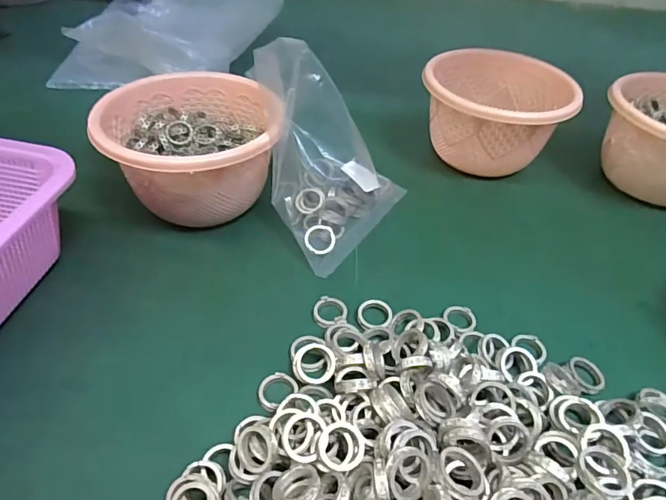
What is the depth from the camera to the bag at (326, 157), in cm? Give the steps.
Edge pixels: (253, 51), (371, 229)
Physical size across the line of sight ~ 17.7 cm
Size in pixels = sqrt((371 - 253)**2 + (229 - 51)**2) = 214 px
Focal length ~ 450 px
Depth = focal length * physical size / size in pixels = 450 * 17.7 / 214 = 37.2 cm
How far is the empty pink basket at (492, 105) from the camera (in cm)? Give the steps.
Edge pixels: (429, 104), (583, 104)
Physical size across the line of sight ~ 16.2 cm
Size in pixels = 583 - 429 = 154 px
Depth = focal length * physical size / size in pixels = 450 * 16.2 / 154 = 47.3 cm
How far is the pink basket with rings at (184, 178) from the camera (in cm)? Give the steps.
Edge pixels: (87, 135), (280, 135)
Physical size across the line of sight ~ 16.9 cm
Size in pixels = 280 - 87 = 193 px
Depth = focal length * physical size / size in pixels = 450 * 16.9 / 193 = 39.4 cm
